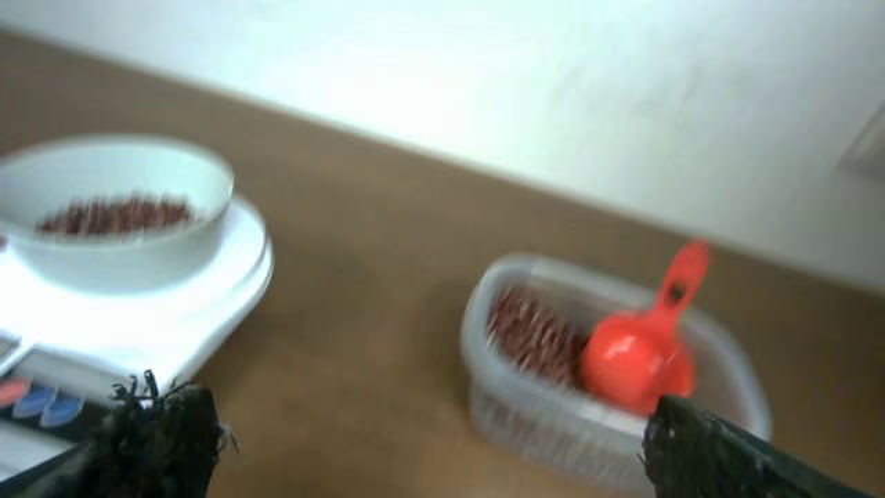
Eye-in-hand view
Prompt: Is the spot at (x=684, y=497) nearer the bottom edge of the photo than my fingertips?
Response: yes

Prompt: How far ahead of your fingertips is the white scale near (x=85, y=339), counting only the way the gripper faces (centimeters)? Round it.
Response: 12

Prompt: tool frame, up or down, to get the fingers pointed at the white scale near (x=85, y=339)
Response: down

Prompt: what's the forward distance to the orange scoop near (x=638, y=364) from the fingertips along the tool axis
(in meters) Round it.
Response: 0.15

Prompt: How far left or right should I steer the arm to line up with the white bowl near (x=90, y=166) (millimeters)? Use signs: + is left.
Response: +230

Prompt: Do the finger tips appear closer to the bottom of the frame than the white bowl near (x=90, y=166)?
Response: yes

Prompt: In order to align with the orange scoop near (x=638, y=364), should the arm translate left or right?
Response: right

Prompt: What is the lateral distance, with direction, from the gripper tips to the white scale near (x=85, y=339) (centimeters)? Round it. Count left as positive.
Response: +19

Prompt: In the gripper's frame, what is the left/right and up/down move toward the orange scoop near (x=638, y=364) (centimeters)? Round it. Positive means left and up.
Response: (-12, -11)

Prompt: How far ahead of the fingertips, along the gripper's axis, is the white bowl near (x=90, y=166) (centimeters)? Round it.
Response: 21

